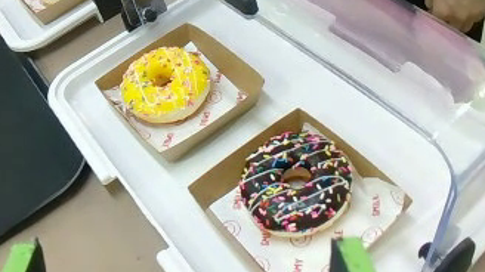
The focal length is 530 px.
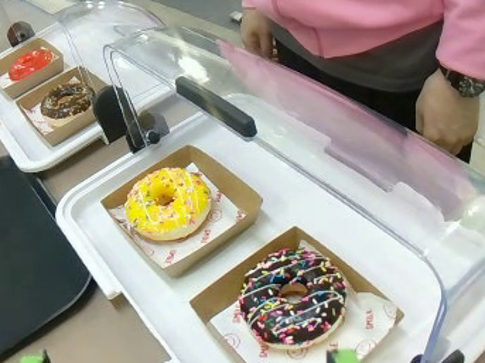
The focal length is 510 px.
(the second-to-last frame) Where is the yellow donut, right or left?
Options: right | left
left
